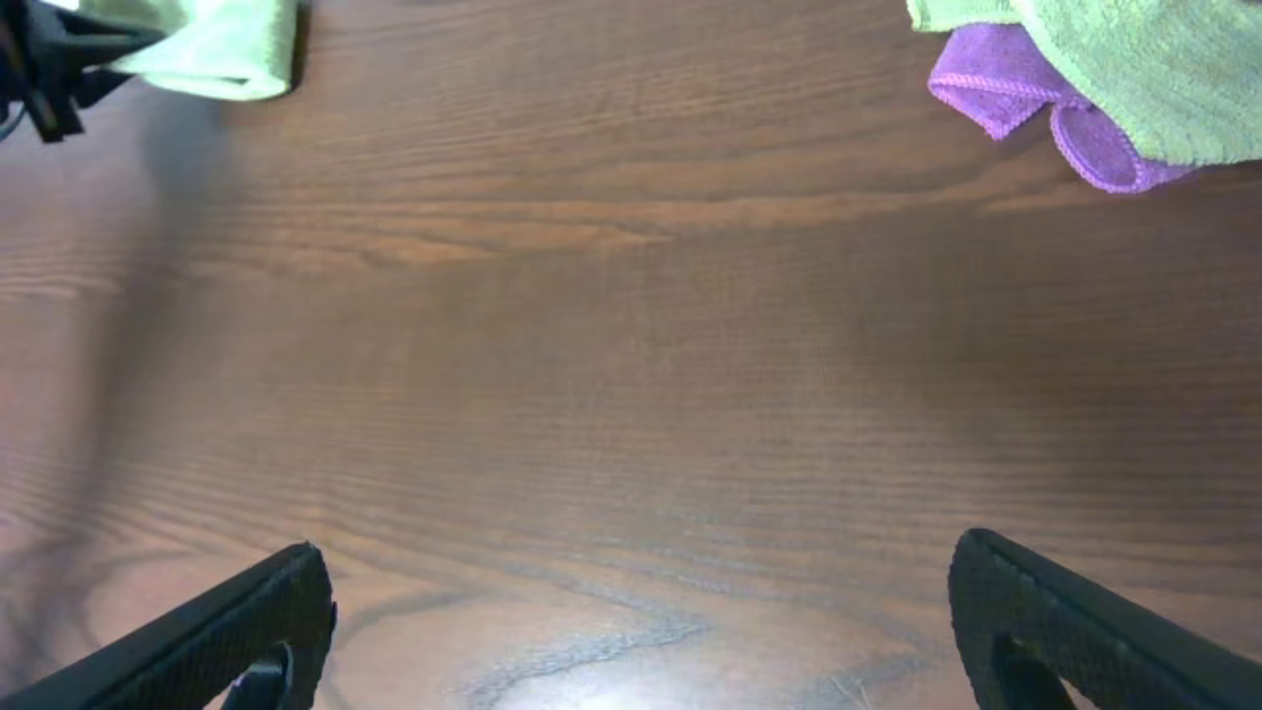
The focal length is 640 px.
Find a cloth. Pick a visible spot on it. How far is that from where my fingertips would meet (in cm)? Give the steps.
Where the fingertips would meet: at (623, 587), depth ≈ 9.5 cm
Cloth: at (996, 81), depth ≈ 27.4 cm
Ahead = object depth - fingertip depth = 27.4 - 9.5 = 17.9 cm
Right of the fingertips ≈ 16.1 cm
Down from the fingertips ≈ -15.2 cm
Total distance = √(ahead² + right² + down²) = √(17.9² + 16.1² + (-15.2)²) = 28.5 cm
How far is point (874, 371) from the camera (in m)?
0.27
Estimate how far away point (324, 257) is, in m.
0.42
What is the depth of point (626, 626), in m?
0.27
